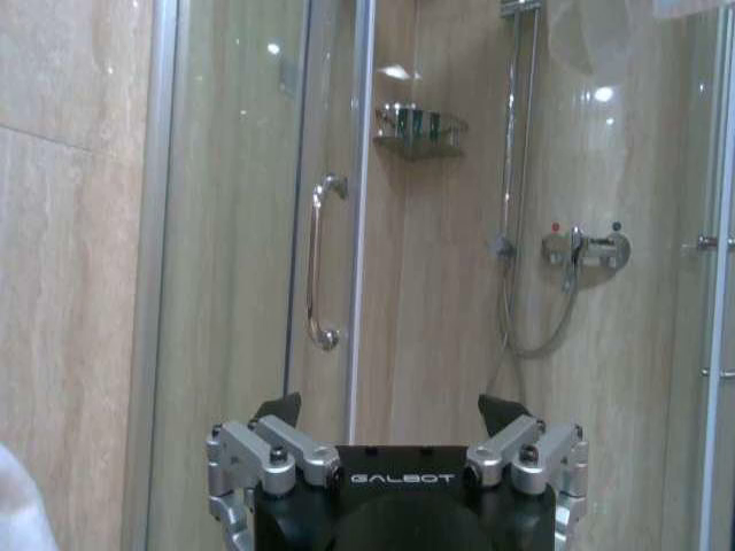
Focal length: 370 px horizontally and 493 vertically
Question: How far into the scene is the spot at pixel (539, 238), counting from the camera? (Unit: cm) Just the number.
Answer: 103.1

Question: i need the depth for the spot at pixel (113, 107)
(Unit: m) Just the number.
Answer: 0.610

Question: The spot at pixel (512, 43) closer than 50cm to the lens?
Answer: No.

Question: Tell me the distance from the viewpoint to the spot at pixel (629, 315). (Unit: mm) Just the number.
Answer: 894

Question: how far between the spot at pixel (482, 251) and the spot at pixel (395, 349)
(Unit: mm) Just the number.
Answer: 394

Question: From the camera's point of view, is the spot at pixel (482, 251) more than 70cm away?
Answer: Yes.

